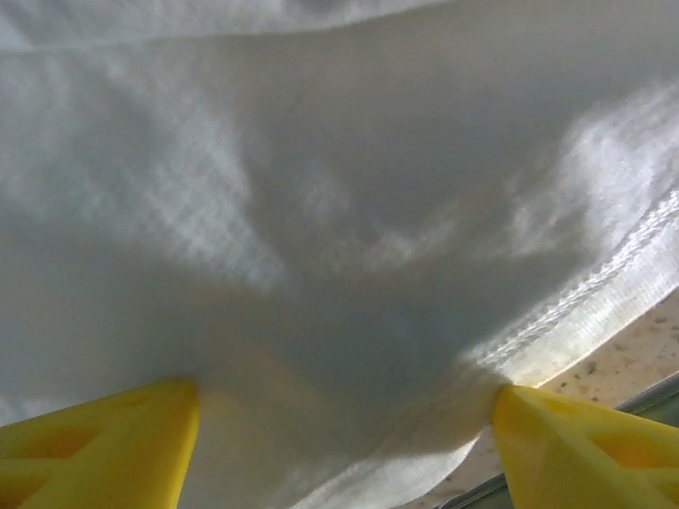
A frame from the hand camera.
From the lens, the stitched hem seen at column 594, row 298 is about 0.079 m away.
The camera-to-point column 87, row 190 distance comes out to 0.081 m.
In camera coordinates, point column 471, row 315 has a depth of 0.082 m.
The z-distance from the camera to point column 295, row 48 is 0.067 m.
